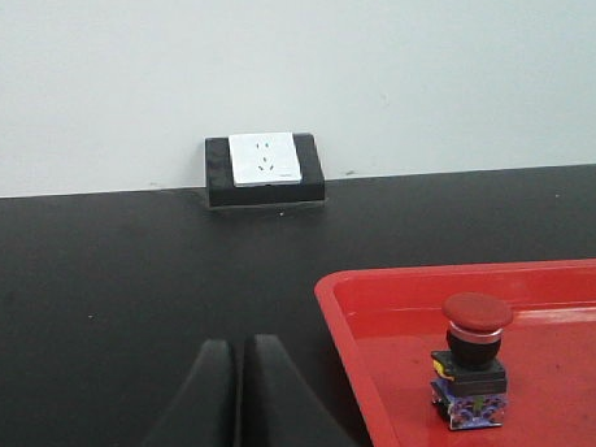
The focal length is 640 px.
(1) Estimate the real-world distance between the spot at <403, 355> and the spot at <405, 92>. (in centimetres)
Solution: around 49.7 centimetres
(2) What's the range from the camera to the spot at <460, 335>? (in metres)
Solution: around 0.381 metres
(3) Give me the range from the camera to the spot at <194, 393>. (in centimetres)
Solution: around 9.3 centimetres
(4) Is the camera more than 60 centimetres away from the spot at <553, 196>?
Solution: yep
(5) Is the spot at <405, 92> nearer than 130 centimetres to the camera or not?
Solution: yep
